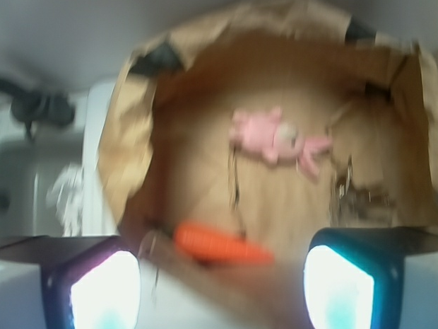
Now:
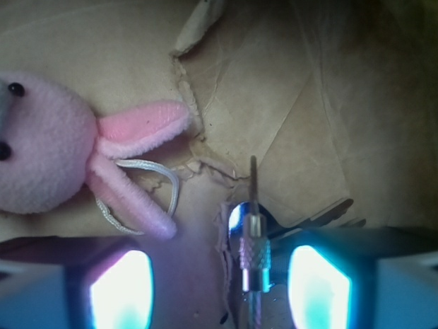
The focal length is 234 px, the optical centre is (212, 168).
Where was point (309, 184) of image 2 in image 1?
[368, 173]
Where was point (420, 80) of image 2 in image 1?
[413, 142]
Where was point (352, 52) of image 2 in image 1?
[391, 129]
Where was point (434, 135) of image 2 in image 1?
[415, 161]
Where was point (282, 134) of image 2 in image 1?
[360, 154]
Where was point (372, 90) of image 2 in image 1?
[397, 143]
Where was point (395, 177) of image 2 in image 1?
[402, 176]
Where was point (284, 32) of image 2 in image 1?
[367, 118]
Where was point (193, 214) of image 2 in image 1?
[324, 175]
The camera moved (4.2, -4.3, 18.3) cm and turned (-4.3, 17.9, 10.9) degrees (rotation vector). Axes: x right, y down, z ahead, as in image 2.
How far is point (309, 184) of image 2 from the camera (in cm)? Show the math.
Same point in image 1: (368, 173)
Lens distortion: too large to triangulate
Estimated depth ≈ 8.7 cm
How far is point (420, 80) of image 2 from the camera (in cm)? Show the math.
Same point in image 1: (413, 142)
Lens distortion: too large to triangulate
Estimated depth ≈ 6.9 cm
